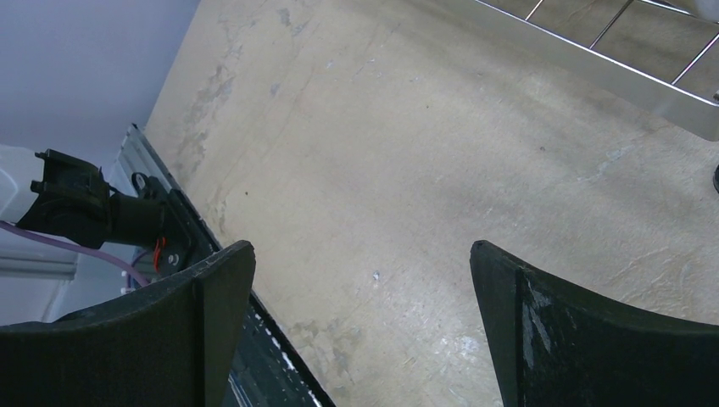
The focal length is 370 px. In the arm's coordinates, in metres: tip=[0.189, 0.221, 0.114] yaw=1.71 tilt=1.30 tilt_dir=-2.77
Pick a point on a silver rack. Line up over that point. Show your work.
Silver rack: pixel (657, 95)
Where the gripper would land: (471, 275)
Error right in the image ≈ 0.105 m
Error up in the image ≈ 0.047 m
Image right, in the arm's axes = (cos(yaw), sin(yaw)) = (cos(1.71), sin(1.71)) = (-0.139, 0.990)
Image up, in the arm's axes = (-sin(yaw), cos(yaw)) = (-0.990, -0.139)
Move = error right × image right + error up × image up = 0.105 × (-0.139, 0.990) + 0.047 × (-0.990, -0.139) = (-0.061, 0.097) m
Target = tip + move = (0.189, 0.221) + (-0.061, 0.097) = (0.128, 0.318) m
Length of the move = √((-0.061)² + 0.097²) = 0.115 m
Lined up already (within 0.02 m)? 0.115 ≥ 0.02, so no
